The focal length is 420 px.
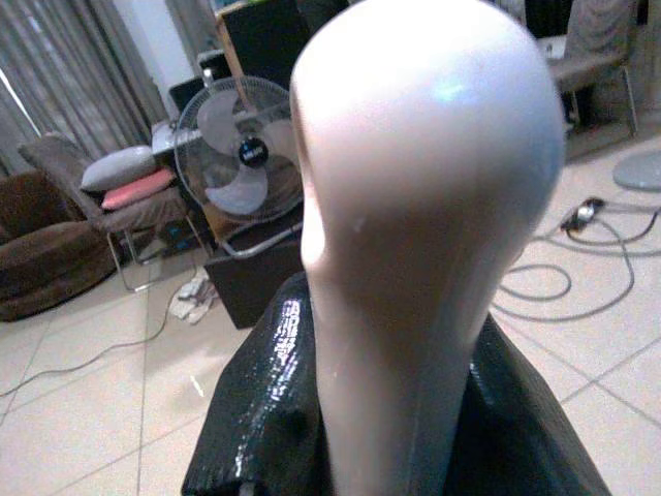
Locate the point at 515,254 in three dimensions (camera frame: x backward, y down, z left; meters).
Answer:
(-0.076, 0.001, -0.033)

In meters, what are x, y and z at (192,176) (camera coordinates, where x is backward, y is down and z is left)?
(-1.303, -0.225, 0.435)

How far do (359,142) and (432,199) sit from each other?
0.041 feet

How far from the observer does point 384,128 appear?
0.056 metres

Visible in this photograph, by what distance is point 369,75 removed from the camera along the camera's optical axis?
0.056 metres

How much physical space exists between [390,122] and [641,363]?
3.902ft

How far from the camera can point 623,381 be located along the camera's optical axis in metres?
0.947

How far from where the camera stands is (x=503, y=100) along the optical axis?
5.6cm

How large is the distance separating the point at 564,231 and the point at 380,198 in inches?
64.69

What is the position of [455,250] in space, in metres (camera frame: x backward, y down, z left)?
(-0.063, 0.000, -0.018)

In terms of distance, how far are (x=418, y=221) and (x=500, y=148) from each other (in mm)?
15

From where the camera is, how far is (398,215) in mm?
58

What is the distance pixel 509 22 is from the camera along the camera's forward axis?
0.066 metres

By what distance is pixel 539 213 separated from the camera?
7.0 cm

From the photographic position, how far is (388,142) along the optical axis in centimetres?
5.6

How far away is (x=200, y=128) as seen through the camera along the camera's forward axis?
1261 millimetres
